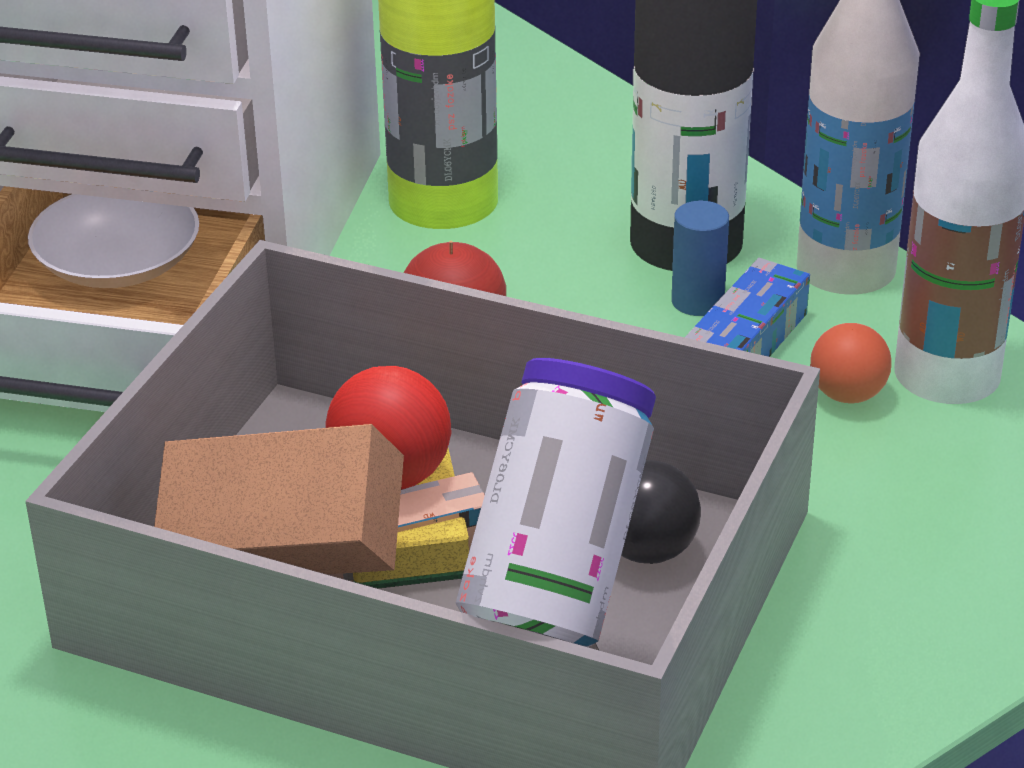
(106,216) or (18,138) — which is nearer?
(18,138)

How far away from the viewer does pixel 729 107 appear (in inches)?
66.03

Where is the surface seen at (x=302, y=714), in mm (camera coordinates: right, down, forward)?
(-126, 198, 1377)

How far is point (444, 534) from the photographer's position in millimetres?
1460

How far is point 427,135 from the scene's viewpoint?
1758 mm

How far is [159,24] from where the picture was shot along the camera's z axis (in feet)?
5.116

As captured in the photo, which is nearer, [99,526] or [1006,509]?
[99,526]

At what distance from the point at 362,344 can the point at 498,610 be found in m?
0.374

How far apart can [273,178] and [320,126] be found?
9.7cm

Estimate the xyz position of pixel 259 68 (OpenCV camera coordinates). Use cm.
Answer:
(-17.3, -21.7, 157.7)

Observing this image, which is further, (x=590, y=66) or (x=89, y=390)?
(x=590, y=66)

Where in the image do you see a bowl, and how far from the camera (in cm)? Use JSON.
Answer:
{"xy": [111, 239], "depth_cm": 176.0}

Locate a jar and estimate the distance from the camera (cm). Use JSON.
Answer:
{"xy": [559, 501], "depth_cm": 127.0}

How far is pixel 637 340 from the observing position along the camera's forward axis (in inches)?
58.77

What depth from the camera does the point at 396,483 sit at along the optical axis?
4.643 feet

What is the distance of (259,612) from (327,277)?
0.309 metres

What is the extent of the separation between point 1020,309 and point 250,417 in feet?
4.756

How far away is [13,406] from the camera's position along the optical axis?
163.3 centimetres

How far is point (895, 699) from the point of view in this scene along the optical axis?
1392 millimetres
